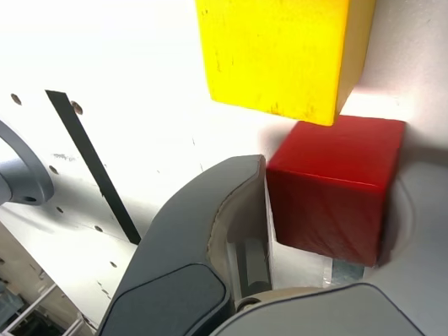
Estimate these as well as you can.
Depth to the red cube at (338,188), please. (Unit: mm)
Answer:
100 millimetres
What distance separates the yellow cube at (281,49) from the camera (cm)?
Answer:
8.2 centimetres
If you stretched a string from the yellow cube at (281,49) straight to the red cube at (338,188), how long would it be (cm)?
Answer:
4.3 centimetres
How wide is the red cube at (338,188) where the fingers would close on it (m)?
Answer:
0.038 metres
